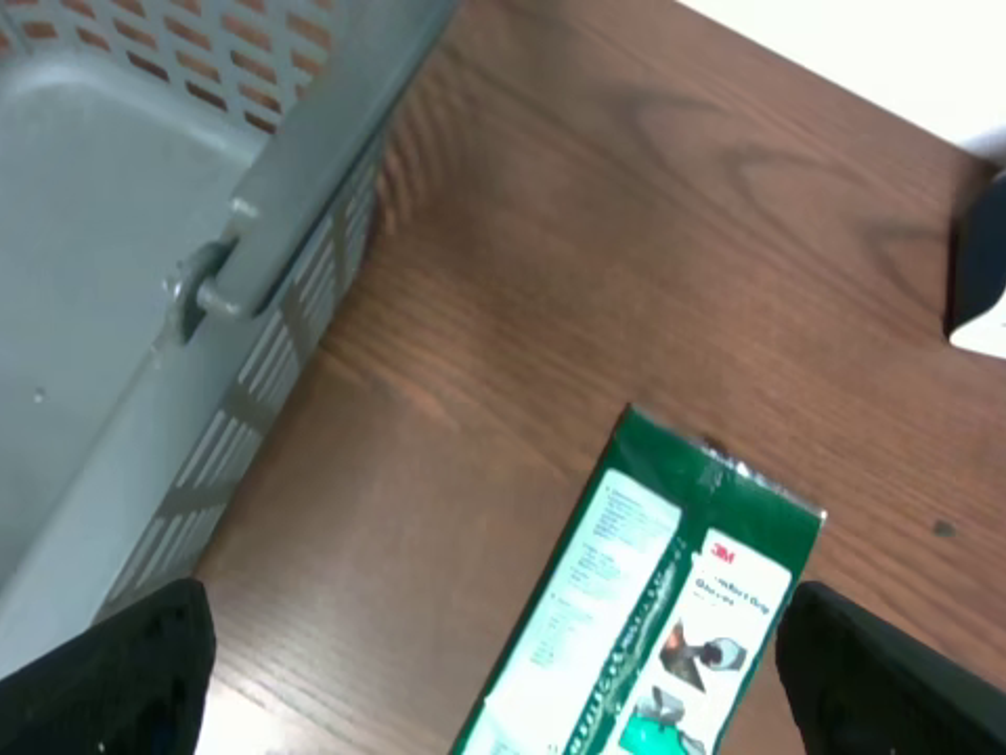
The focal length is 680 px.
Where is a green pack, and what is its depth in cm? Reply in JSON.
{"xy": [623, 672], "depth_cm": 38.3}
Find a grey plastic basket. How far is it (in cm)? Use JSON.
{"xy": [89, 261], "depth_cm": 37.2}
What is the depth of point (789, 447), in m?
0.437
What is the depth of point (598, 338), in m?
0.433
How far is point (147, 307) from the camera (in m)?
0.372
